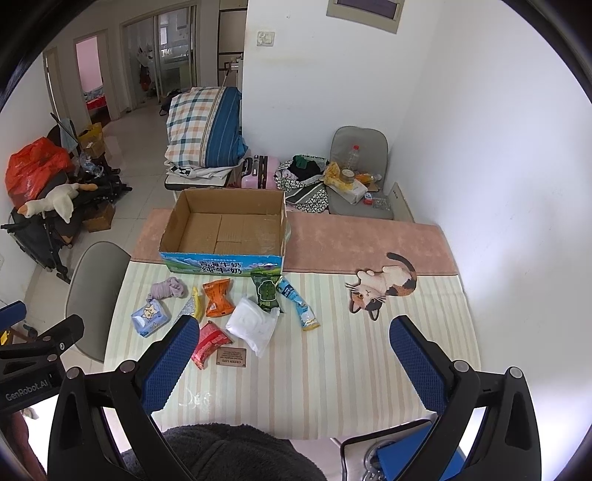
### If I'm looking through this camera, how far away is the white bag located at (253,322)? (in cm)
48.8 centimeters

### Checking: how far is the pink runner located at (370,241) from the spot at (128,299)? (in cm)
77.8 centimeters

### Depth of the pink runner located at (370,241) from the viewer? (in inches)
29.0 inches

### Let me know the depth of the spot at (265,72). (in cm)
91.1 centimeters

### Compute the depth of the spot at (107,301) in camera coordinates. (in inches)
19.3 inches

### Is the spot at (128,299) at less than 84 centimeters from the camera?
Yes

